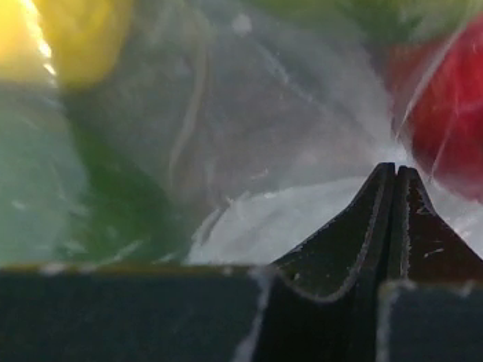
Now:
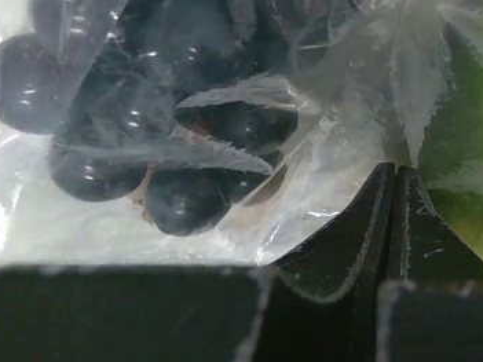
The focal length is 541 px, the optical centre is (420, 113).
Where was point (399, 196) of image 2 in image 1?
on the gripper
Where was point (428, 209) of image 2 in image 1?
on the gripper
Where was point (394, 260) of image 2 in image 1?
on the gripper
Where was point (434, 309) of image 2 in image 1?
on the gripper
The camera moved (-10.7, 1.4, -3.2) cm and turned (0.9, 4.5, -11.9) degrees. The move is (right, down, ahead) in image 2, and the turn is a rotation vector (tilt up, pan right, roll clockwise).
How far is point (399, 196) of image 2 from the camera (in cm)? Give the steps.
Match in image 1: it moves with the camera, so can't triangulate
Depth ~ 11.8 cm
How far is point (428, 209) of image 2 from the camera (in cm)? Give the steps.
Match in image 1: it moves with the camera, so can't triangulate
Depth ~ 10.8 cm
